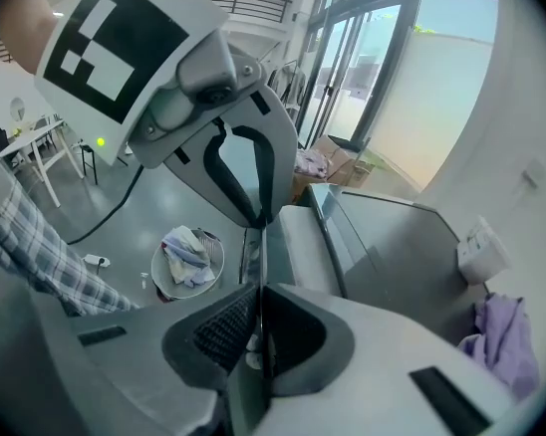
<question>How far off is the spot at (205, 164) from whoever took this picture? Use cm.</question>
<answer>The depth is 10.3 cm.</answer>
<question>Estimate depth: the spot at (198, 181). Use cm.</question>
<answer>10.7 cm, roughly.</answer>
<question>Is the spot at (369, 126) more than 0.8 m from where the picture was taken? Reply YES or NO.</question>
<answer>YES</answer>
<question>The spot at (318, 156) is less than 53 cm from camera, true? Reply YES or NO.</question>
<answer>NO</answer>
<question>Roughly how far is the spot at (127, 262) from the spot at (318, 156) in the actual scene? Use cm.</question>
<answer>Around 168.6 cm.</answer>
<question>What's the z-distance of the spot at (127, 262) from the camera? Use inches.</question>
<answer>30.0 in from the camera.</answer>
